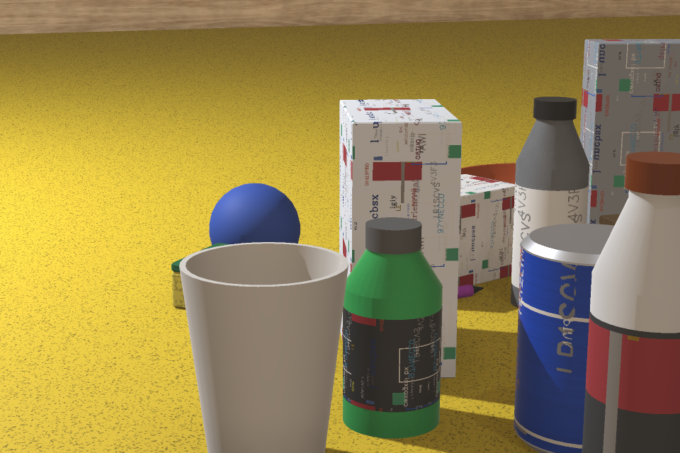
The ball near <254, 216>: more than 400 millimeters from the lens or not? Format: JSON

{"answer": true}

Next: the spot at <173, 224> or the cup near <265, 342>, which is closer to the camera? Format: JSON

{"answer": "cup near <265, 342>"}

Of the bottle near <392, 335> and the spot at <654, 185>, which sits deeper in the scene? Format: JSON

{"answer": "bottle near <392, 335>"}

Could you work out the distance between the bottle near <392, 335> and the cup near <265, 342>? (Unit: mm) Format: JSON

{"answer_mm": 94}

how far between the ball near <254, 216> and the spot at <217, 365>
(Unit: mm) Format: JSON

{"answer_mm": 353}

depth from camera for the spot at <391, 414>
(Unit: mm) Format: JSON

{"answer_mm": 629}

